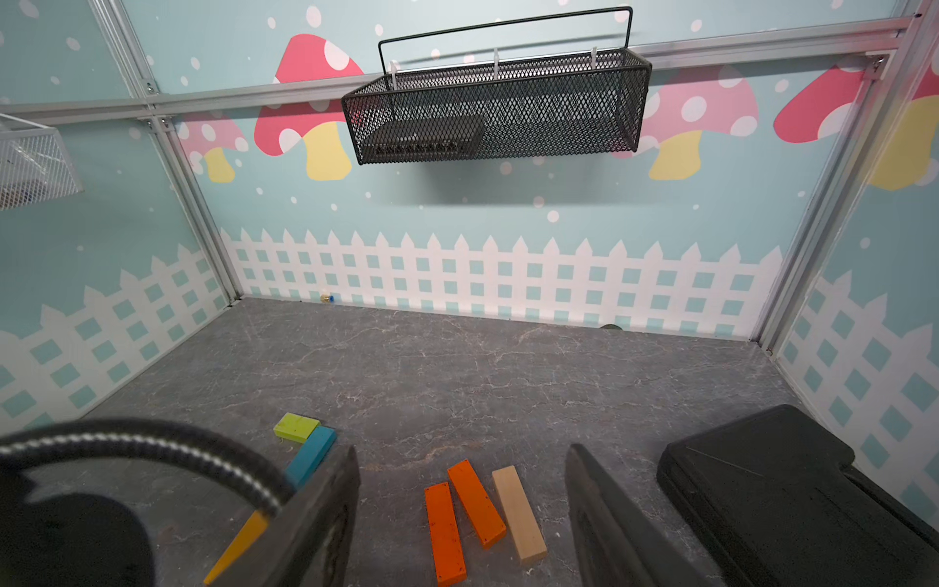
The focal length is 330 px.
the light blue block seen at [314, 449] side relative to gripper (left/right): left
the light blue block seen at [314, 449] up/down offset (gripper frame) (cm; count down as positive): 30.3
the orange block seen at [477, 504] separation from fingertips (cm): 34.0
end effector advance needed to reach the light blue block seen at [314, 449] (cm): 24.6
